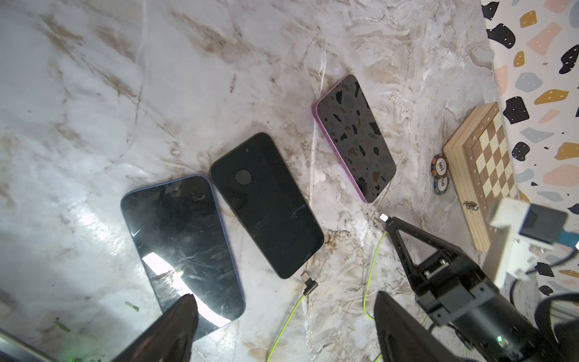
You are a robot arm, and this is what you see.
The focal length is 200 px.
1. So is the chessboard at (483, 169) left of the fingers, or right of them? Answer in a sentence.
Aligning the TCP with the chessboard at (483, 169) requires a shift to the right.
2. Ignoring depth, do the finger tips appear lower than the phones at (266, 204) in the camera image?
Yes.
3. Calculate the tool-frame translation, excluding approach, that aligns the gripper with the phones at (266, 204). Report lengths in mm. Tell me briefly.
Move the gripper 21 millimeters left and 22 millimeters down.
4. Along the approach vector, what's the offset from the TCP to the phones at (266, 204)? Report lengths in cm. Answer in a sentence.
Along the tool axis, the phones at (266, 204) sits beyond the tool tip by 12.1 centimeters.
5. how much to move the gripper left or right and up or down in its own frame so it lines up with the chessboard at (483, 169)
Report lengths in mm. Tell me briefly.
You'd move 335 millimeters right and 40 millimeters down.
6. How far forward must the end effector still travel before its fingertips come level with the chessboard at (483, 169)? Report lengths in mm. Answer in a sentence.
The along-axis distance from the fingertips to the chessboard at (483, 169) works out to 258 millimeters.
